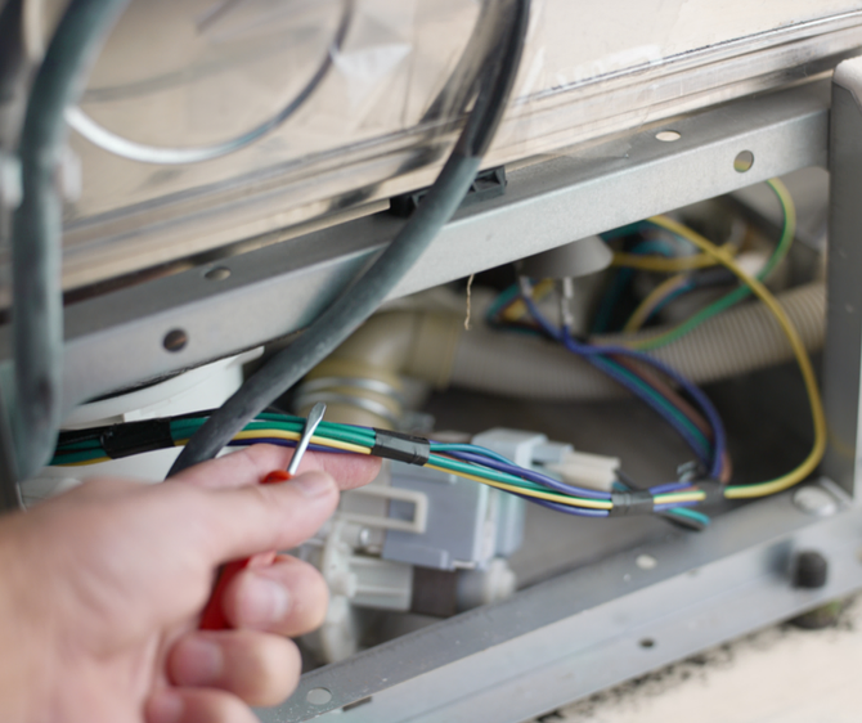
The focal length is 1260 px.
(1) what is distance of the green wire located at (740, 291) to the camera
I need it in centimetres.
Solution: Approximately 62.2 centimetres
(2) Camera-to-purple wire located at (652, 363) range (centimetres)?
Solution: Approximately 59.7 centimetres
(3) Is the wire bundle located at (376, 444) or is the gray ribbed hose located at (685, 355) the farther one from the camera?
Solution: The gray ribbed hose
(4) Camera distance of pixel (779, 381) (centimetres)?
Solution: Approximately 61.7 centimetres
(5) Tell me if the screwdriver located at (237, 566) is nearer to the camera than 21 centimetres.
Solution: No
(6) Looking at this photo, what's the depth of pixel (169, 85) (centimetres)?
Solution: Approximately 40.0 centimetres
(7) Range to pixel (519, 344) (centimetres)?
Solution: Approximately 64.0 centimetres
